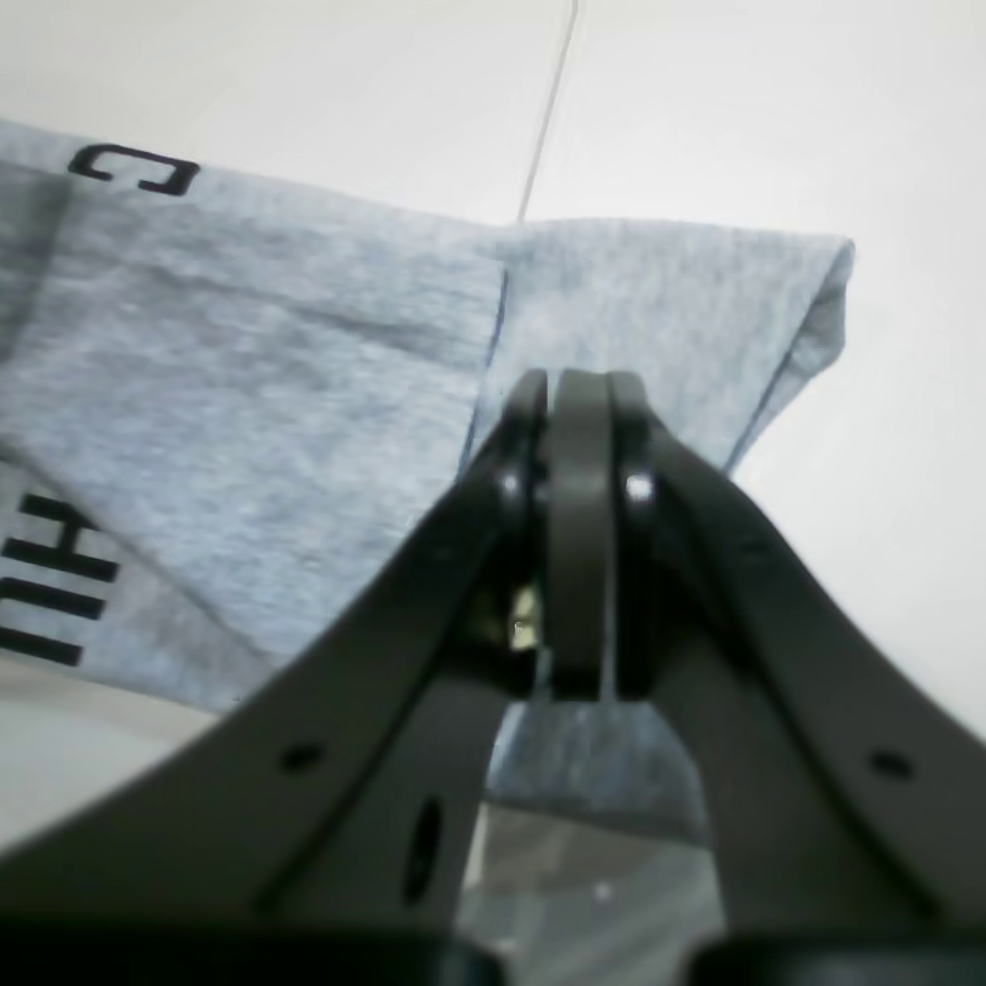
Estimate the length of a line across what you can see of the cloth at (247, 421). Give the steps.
Real size ~ 15.6 cm
Edge pixels: (205, 707), (283, 182)
Size in pixels = sqrt((283 - 205)**2 + (707 - 182)**2) = 531 px
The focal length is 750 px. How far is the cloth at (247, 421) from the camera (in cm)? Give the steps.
Distance = focal length * real size / size in pixels = 750 * 15.6 / 531 = 22.0 cm
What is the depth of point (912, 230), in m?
0.230
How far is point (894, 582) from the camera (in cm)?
22.2
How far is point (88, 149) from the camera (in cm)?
21.8
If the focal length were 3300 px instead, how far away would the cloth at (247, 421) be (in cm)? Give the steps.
Distance = focal length * real size / size in pixels = 3300 * 15.6 / 531 = 96.9 cm
